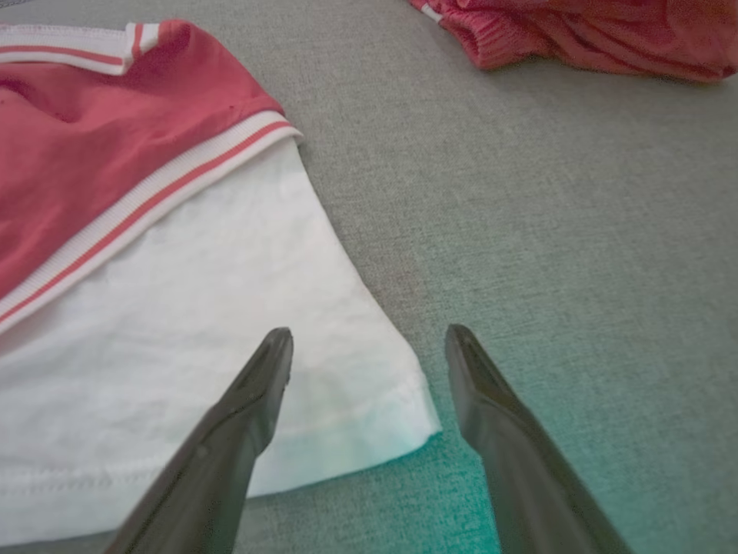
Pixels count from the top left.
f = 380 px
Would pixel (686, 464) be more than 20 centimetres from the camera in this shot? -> no
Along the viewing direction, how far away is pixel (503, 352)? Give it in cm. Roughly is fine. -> 12 centimetres.
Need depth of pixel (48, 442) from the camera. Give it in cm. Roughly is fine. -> Maybe 10 centimetres.
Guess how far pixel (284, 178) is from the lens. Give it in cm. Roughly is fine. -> It's about 15 centimetres away.
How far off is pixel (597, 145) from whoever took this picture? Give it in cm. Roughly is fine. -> Pixel (597, 145) sits about 16 centimetres away.
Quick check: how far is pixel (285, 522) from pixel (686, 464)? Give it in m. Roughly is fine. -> approx 0.11 metres
